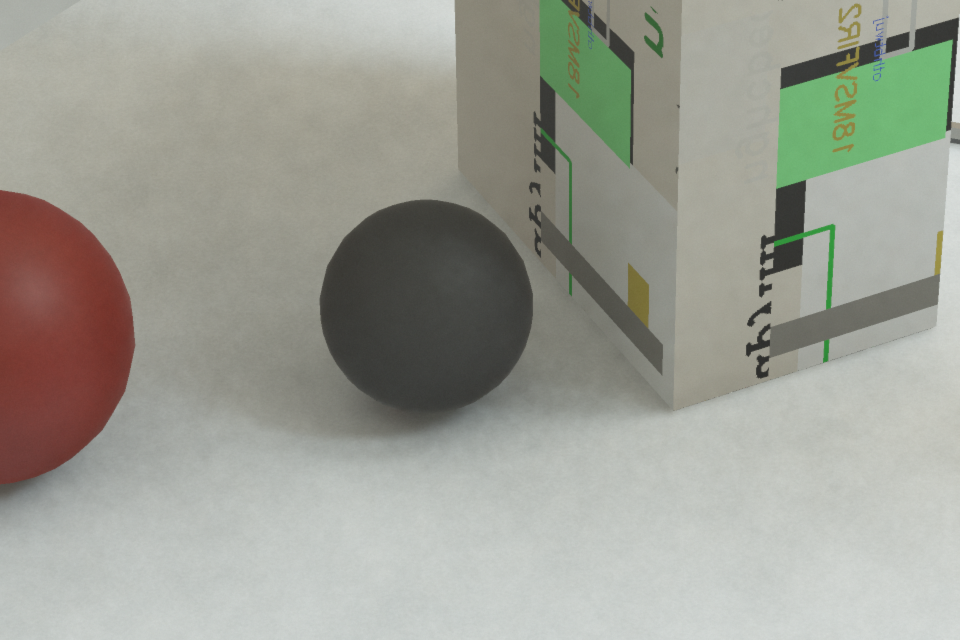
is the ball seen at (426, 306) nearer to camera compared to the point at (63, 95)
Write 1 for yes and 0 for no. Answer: 1
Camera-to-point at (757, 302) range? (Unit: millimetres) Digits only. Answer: 718
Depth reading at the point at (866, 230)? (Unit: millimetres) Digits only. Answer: 721
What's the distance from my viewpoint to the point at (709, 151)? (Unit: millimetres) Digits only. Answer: 690
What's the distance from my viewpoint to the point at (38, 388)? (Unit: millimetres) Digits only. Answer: 676
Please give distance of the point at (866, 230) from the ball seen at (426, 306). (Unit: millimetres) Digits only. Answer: 93
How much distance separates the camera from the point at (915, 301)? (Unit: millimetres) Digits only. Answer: 738
